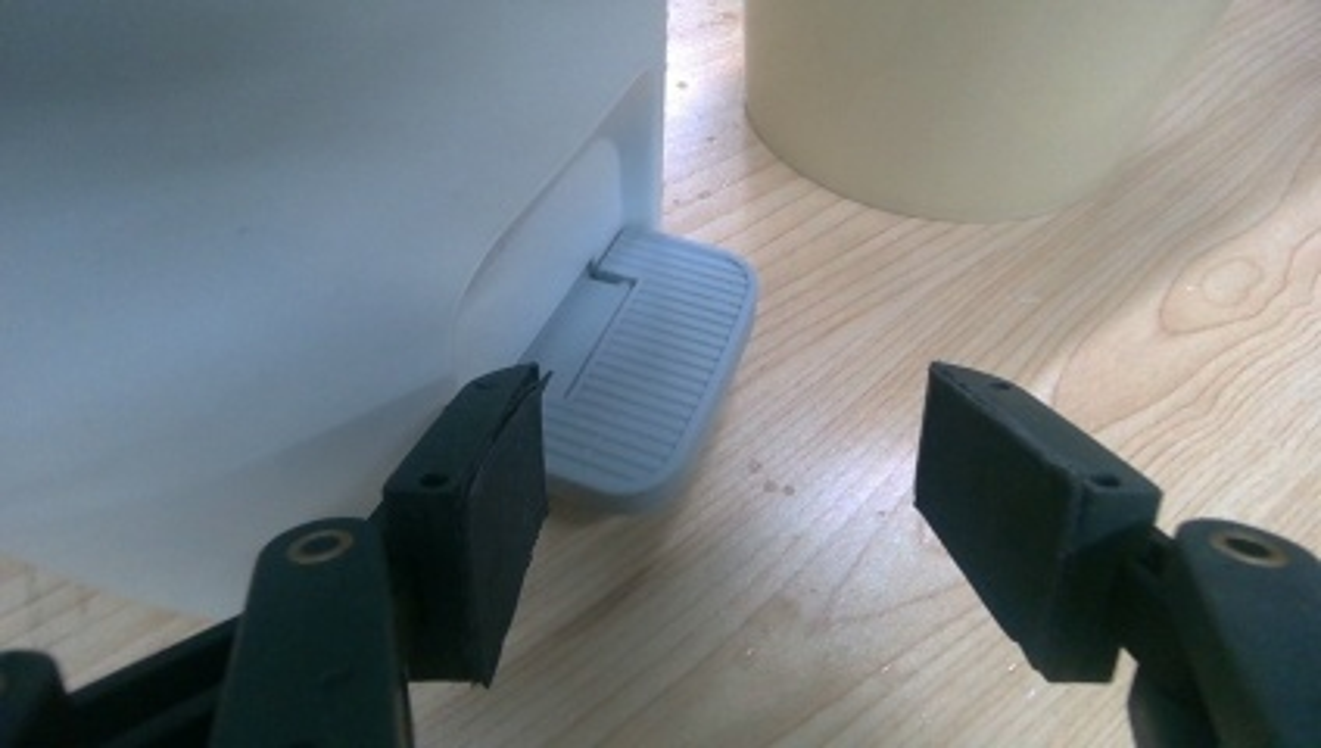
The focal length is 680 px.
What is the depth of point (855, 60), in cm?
19.0
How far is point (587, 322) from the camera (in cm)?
16.9
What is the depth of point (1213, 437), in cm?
17.1
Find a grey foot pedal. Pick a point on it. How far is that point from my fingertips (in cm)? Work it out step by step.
Where the fingertips would meet: pixel (718, 419), depth ≈ 11.4 cm
Grey foot pedal: pixel (634, 350), depth ≈ 16.4 cm
Forward = object depth - fingertip depth = 16.4 - 11.4 = 5.0 cm
Right of the fingertips ≈ -1.6 cm
Down from the fingertips ≈ -1.3 cm
Distance = sqrt(forward^2 + right^2 + down^2) = sqrt(5.0^2 + (-1.6)^2 + (-1.3)^2) = 5.4 cm
